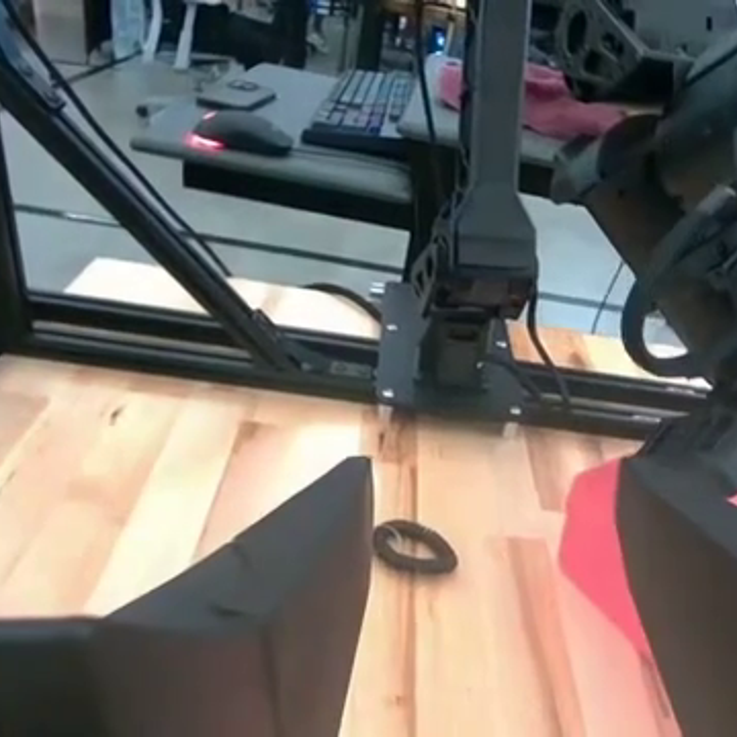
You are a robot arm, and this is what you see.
### Sideways distance, fingertips to the black spring keychain located at (396, 531) (cm)? Answer in a sentence.
For the fingers to line up with the black spring keychain located at (396, 531), the hand should shift 4 cm left.

### Project the fingertip-to-black spring keychain located at (396, 531) vector onto the approach axis: how long is it (cm)? Answer in a sentence.
The forward offset of the black spring keychain located at (396, 531) from the gripper's fingertips along the tool axis is 28 cm.

